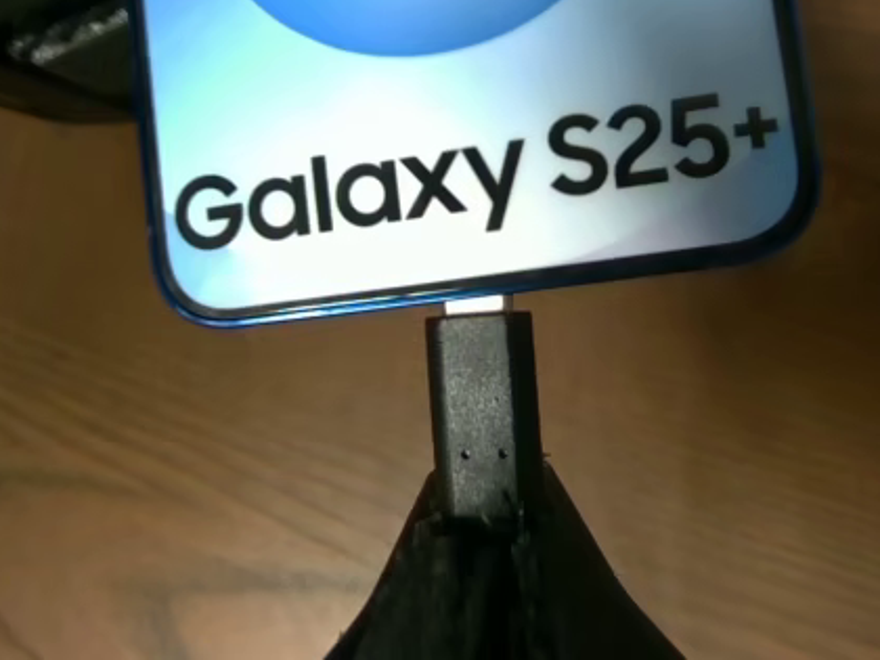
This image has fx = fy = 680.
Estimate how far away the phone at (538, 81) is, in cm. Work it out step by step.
Physical size ≈ 7.5 cm
Edge pixels: (144, 127), (799, 52)
Size in pixels = √((799 - 144)² + (127 - 52)²) = 659 px
Depth = focal length · physical size / size in pixels = 680 · 7.5 / 659 = 7.7 cm
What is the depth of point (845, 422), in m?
0.238
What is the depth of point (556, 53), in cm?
7.5
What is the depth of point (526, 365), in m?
0.079
